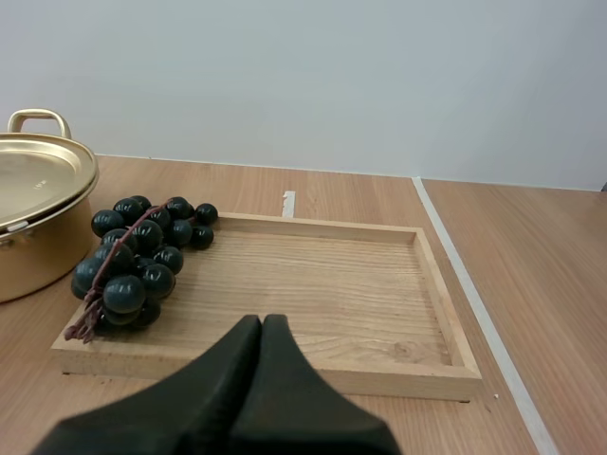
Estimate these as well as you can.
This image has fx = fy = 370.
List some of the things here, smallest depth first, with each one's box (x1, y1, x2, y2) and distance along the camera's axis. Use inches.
dark grape bunch: [64, 195, 218, 343], 8.9 in
gold metal pot: [0, 109, 99, 302], 11.0 in
wooden tray: [52, 214, 481, 401], 11.2 in

